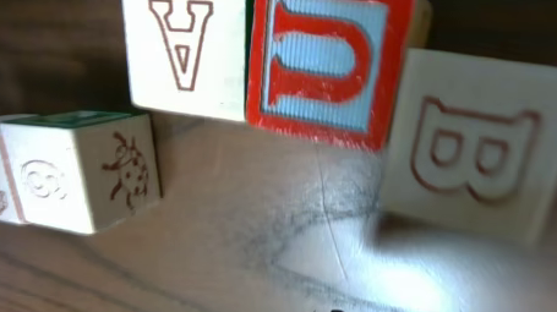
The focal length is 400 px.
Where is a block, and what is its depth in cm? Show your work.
Location: (491, 113)
Edges: (467, 230), (503, 61)
Size in the image = sqrt((503 - 467)**2 + (230 - 61)**2) = 173 px
Actual size ~ 2.9 cm
Depth = focal length * actual size / size in the image = 400 * 2.9 / 173 = 6.7 cm
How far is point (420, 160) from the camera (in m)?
0.07
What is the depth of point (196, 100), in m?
0.09
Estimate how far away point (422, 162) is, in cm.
7.2
